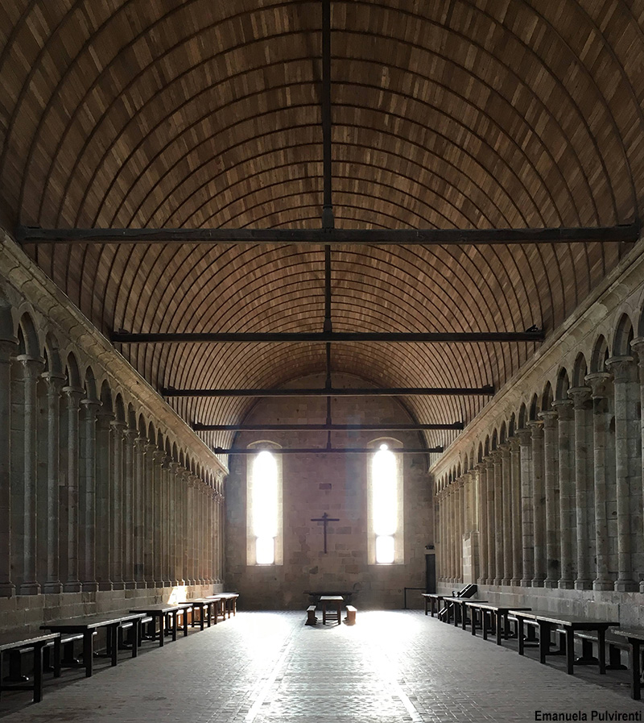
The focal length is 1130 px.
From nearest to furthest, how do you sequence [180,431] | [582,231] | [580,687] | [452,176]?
[580,687]
[582,231]
[452,176]
[180,431]

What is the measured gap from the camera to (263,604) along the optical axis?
57688 millimetres

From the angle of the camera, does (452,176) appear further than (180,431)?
No

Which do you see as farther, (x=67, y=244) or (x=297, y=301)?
(x=297, y=301)

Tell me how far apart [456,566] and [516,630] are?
19.0 m

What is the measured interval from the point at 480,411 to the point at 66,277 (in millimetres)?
18761

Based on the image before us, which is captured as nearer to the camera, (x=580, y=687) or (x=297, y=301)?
(x=580, y=687)

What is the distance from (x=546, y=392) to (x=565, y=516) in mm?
3738

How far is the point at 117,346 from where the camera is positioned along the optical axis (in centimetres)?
3102

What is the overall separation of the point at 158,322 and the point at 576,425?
13705mm

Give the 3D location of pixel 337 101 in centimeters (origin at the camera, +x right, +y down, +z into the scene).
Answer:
(38, -636, 2755)

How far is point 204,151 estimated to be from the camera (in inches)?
1103

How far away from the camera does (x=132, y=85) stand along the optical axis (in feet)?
74.5

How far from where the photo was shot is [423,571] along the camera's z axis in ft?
191

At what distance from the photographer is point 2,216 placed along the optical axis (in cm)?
1989

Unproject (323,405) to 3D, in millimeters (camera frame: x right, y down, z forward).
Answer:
(64, 2339, 59500)

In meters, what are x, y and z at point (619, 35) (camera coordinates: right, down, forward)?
(4.94, -5.41, 18.70)

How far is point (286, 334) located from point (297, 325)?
1911cm

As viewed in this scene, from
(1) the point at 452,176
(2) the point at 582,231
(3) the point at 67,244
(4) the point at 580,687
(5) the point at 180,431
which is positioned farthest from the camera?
(5) the point at 180,431

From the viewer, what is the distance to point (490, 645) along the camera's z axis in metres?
26.3

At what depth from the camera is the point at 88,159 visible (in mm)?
23156

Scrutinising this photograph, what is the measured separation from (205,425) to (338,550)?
46.5 feet

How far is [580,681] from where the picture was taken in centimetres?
1741
